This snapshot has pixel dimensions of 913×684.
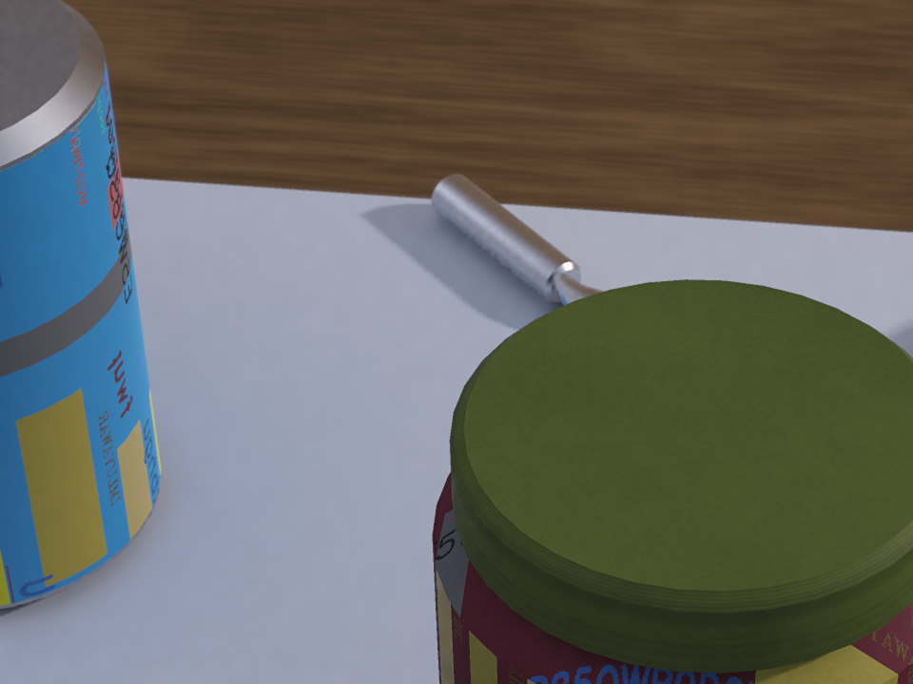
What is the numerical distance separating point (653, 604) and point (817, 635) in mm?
23

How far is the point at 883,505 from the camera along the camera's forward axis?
0.340 metres

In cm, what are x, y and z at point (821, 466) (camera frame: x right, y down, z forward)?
(4.9, 1.7, 34.7)

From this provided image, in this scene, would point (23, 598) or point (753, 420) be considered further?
point (23, 598)

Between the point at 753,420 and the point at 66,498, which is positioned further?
the point at 66,498

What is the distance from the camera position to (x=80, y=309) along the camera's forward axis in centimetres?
47.9

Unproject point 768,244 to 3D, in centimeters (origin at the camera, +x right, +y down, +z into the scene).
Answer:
(7.4, -2.3, 60.2)

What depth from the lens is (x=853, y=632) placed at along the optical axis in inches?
13.27

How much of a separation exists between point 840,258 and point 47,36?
0.209m

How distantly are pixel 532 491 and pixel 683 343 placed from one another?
0.127 ft

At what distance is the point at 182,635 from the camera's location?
19.93 inches

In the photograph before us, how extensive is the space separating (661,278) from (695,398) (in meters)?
0.236

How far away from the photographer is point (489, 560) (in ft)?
1.133

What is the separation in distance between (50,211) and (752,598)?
0.601ft

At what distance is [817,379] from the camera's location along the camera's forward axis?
1.185 ft

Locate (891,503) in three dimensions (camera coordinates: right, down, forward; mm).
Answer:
(58, 22, 340)

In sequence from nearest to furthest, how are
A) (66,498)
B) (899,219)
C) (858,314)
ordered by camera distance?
(66,498), (858,314), (899,219)

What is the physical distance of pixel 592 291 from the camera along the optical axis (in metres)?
0.577

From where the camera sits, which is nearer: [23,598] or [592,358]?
[592,358]

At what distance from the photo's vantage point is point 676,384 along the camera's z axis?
36.1 centimetres

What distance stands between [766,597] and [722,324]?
0.056 metres

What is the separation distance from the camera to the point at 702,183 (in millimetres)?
865

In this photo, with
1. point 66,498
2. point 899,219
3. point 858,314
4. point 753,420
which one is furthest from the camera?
point 899,219
